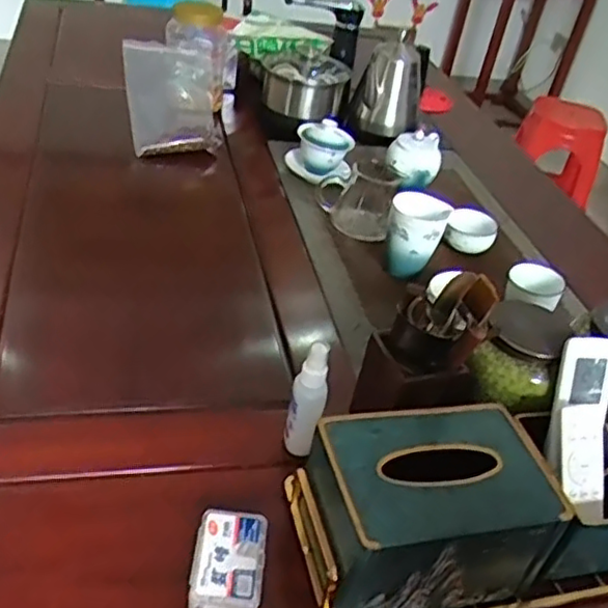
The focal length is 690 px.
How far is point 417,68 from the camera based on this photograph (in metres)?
1.30

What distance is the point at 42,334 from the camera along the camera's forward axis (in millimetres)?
2477

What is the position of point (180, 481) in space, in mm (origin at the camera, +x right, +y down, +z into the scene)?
(-110, 158, 609)

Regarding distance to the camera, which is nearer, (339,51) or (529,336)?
(529,336)

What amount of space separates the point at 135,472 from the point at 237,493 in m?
0.09

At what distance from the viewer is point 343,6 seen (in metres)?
1.32

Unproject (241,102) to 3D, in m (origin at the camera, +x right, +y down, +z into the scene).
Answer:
(-0.128, -0.411, 1.401)

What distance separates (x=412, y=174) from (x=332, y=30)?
386mm

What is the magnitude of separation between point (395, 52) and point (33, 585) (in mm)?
1094

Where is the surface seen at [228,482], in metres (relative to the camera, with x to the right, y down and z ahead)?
(-0.067, 0.160, 0.612)

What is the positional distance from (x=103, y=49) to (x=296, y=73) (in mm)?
789

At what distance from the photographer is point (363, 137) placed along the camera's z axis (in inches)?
52.56

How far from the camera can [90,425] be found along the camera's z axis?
0.66 metres

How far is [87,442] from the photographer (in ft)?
2.11

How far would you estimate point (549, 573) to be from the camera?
584 millimetres

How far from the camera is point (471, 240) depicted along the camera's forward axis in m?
1.06

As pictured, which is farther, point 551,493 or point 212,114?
point 212,114

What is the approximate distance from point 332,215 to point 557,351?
0.49 m

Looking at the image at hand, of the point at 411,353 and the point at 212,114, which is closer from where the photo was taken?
the point at 411,353

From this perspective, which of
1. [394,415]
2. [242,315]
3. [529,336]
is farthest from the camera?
[242,315]

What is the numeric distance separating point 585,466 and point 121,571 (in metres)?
0.40

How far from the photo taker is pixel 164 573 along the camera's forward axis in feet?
1.83

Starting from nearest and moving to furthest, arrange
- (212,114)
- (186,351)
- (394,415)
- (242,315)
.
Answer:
(394,415) → (212,114) → (242,315) → (186,351)
